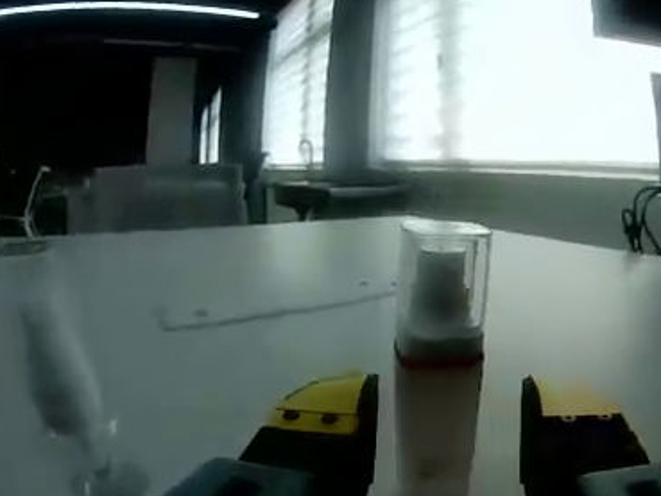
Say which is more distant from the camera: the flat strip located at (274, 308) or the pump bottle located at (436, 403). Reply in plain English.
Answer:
Of the flat strip located at (274, 308) and the pump bottle located at (436, 403), the one sitting further away is the flat strip.
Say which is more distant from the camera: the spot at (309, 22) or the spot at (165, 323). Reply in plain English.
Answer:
Of the spot at (309, 22) and the spot at (165, 323), the one sitting further away is the spot at (309, 22).
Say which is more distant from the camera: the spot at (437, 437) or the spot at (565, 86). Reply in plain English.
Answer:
Of the spot at (437, 437) and the spot at (565, 86), the one sitting further away is the spot at (565, 86).
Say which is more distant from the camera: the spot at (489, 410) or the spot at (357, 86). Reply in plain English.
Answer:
Of the spot at (489, 410) and the spot at (357, 86), the one sitting further away is the spot at (357, 86).
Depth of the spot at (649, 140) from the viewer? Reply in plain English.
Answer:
The scene depth at the spot at (649, 140) is 80.0 cm.
